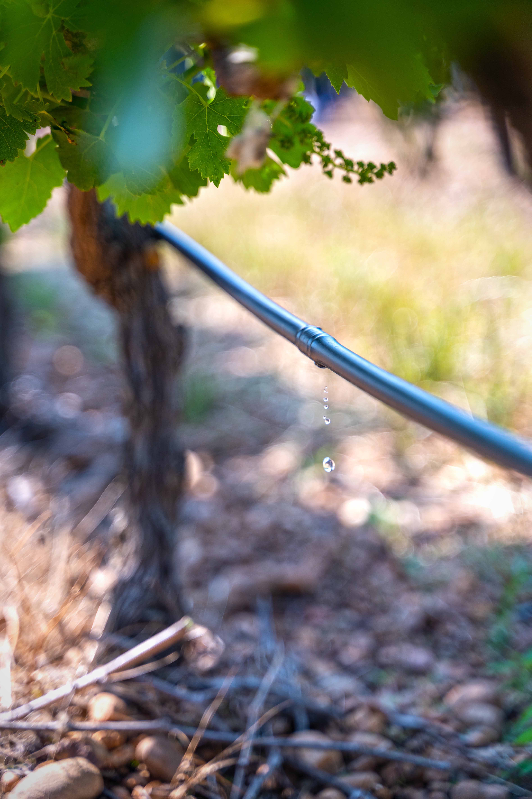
**Question:** Work out how far the grapevine trunk at (145, 400) is from the camera's viewpoint. Answer in centimeters. Roughly is fine. Number only.
**Answer:** 80

